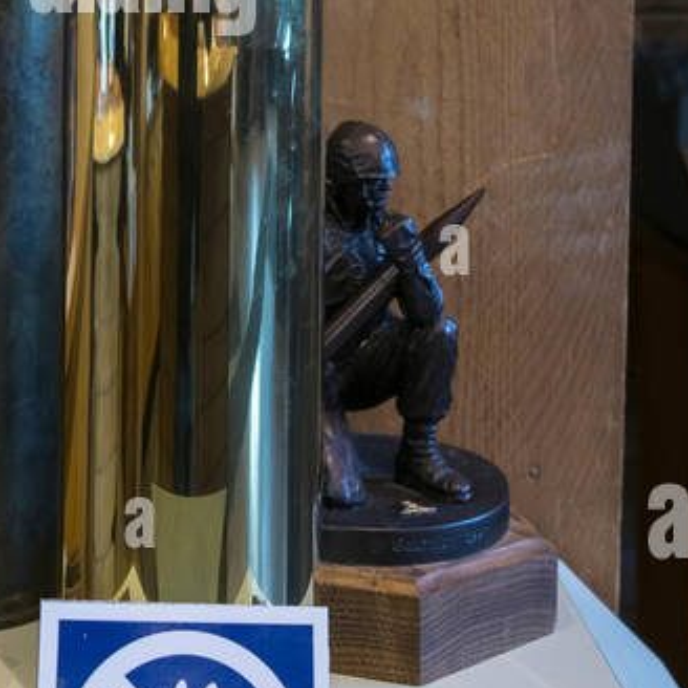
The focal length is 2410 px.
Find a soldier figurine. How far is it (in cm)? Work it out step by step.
Pixel: (387, 330)
Edge pixels: (355, 120), (405, 489)
Size in the image = √((405 − 355)² + (489 − 120)²) = 372 px
Real size ≈ 17.2 cm
Depth = focal length × real size ÷ size in the image = 2410 × 17.2 ÷ 372 = 111.4 cm
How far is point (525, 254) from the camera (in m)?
1.341
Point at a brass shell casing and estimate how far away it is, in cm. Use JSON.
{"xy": [191, 206], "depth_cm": 98.2}
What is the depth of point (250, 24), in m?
0.984
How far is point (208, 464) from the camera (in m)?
0.982
